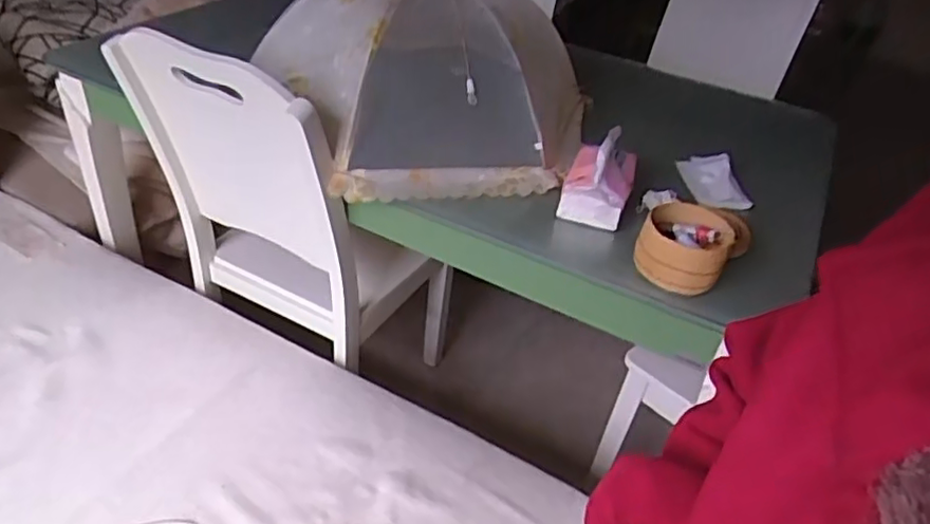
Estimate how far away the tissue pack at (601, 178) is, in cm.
97.5
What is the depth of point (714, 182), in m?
1.073
